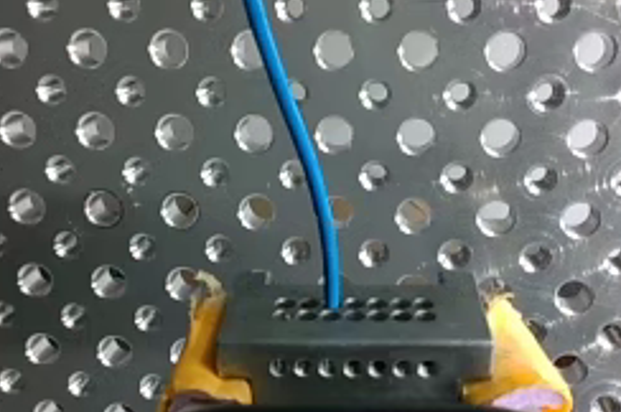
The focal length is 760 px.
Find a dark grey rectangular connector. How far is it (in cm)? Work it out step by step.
Location: (393, 349)
Opposite edges: (219, 341), (489, 338)
Span in the image = √((489 - 219)² + (341 - 338)²) = 270 px
True span ≈ 4.3 cm
Distance = focal length × true span / span in the image = 760 × 4.3 / 270 = 12.1 cm
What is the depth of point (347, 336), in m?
0.122
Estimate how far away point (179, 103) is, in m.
0.189
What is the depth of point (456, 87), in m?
0.186
